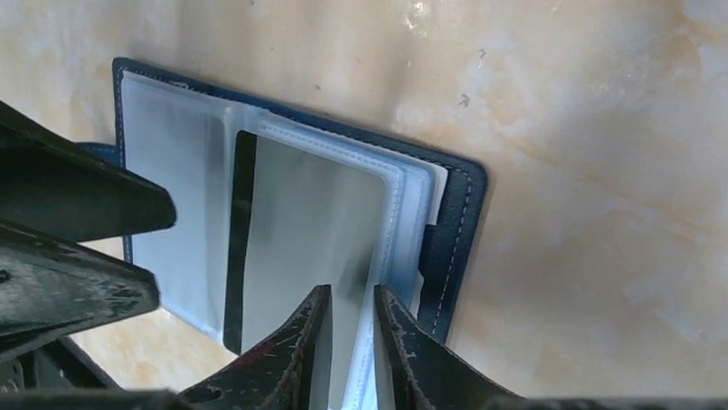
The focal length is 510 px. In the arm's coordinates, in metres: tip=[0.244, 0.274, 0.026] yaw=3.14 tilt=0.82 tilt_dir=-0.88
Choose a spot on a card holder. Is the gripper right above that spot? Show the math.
Card holder: at (281, 180)
Spot straight below the gripper: (367, 286)
Offset right in the picture ~ -0.033 m
Offset up in the picture ~ 0.030 m
Picture right, in the arm's axes = (cos(yaw), sin(yaw)) = (cos(3.14), sin(3.14)) = (-1.000, 0.002)
Picture up, in the arm's axes = (-sin(yaw), cos(yaw)) = (-0.002, -1.000)
Move = offset right * picture right + offset up * picture up = -0.033 * (-1.000, 0.002) + 0.030 * (-0.002, -1.000) = (0.033, -0.030) m
Goal = tip + move = (0.244, 0.274) + (0.033, -0.030) = (0.277, 0.244) m
Length of the move = sqrt(0.033**2 + (-0.030)**2) = 0.045 m
Lined up (within 0.02 m)? 0.045 >= 0.02, so no
